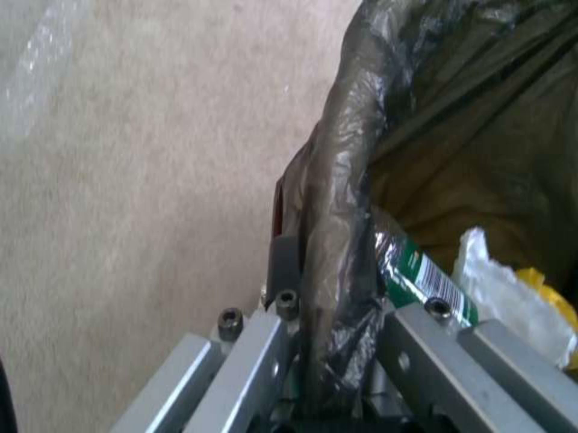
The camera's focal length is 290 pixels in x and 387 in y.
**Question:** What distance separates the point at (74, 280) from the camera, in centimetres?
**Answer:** 35.0 cm

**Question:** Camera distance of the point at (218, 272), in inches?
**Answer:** 15.6 in

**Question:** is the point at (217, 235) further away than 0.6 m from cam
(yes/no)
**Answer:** no

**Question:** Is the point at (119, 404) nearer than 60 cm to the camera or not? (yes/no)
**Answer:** yes

